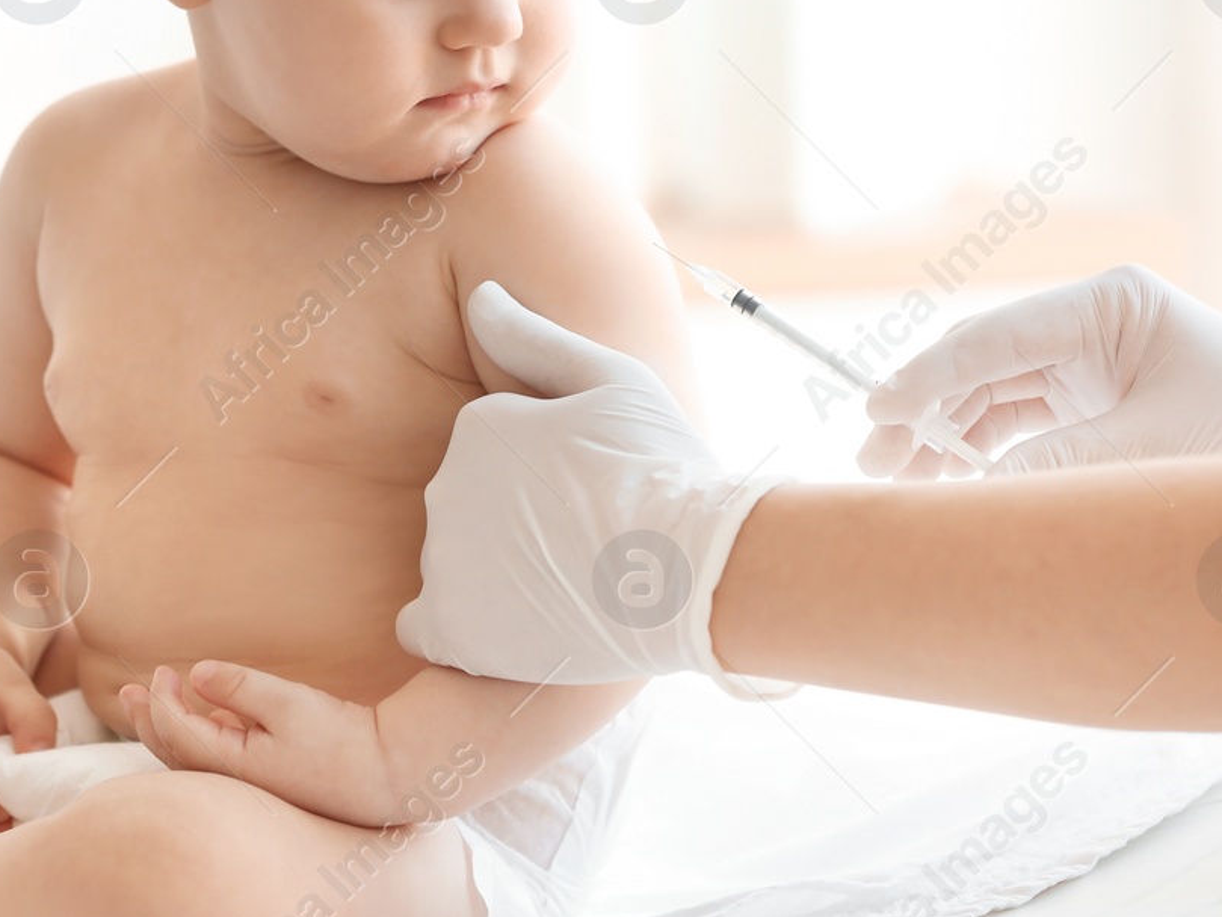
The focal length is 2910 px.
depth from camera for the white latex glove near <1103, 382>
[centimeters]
94.3 centimeters or so.

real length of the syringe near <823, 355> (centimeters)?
12.7 centimeters or so.

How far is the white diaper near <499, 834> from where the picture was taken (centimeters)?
That's 89.4 centimeters.

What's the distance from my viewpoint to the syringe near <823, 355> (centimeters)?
91.6 centimeters from the camera.

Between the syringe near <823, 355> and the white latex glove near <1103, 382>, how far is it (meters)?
That's roughly 0.100 meters.

